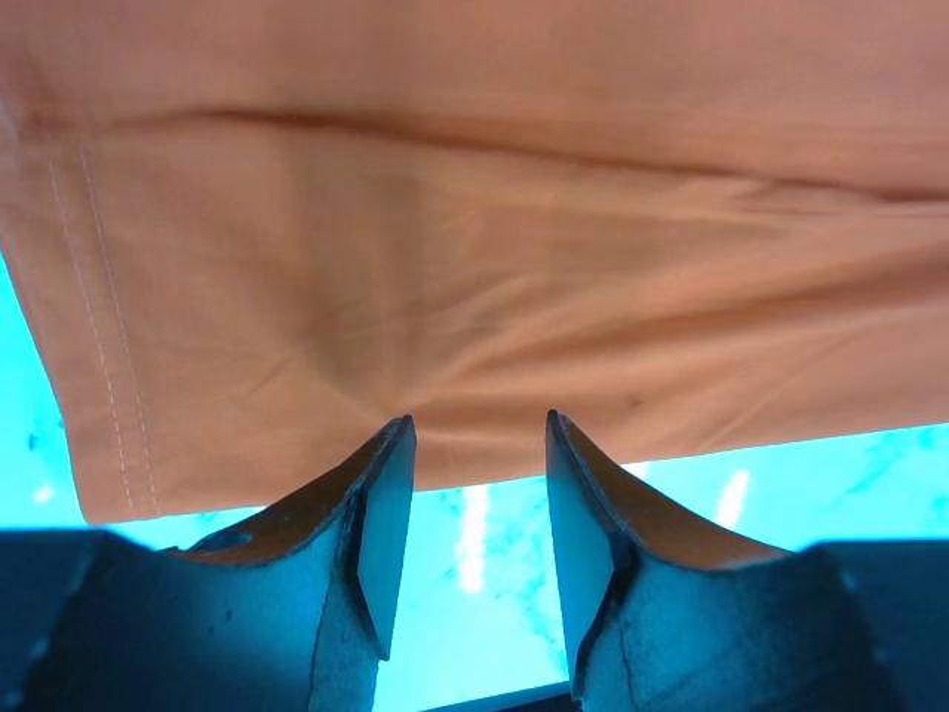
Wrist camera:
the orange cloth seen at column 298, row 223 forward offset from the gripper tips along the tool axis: 3.8 cm
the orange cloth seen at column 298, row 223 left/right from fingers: left: 4.4 cm
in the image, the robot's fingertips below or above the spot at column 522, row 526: above
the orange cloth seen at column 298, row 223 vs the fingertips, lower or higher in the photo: higher
